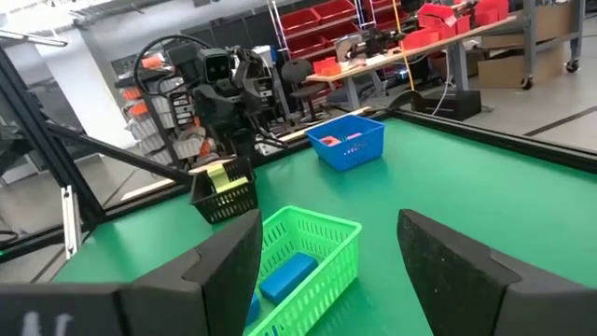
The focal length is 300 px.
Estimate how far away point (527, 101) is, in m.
2.342
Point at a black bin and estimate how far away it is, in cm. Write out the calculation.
Pixel: (227, 204)
Edges: (190, 204), (254, 180)
Apparent size = sqrt((254 - 190)^2 + (204 - 180)^2) = 68 px
Real size: about 10.2 cm
Depth = focal length * real size / apparent size = 300 * 10.2 / 68 = 45.0 cm
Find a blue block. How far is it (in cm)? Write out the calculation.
Pixel: (291, 273)
Edges: (265, 298), (308, 256)
Apparent size = sqrt((308 - 265)^2 + (298 - 256)^2) = 60 px
Real size: about 5.9 cm
Depth = focal length * real size / apparent size = 300 * 5.9 / 60 = 29.5 cm
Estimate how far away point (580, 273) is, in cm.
23.2
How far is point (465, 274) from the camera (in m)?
0.068
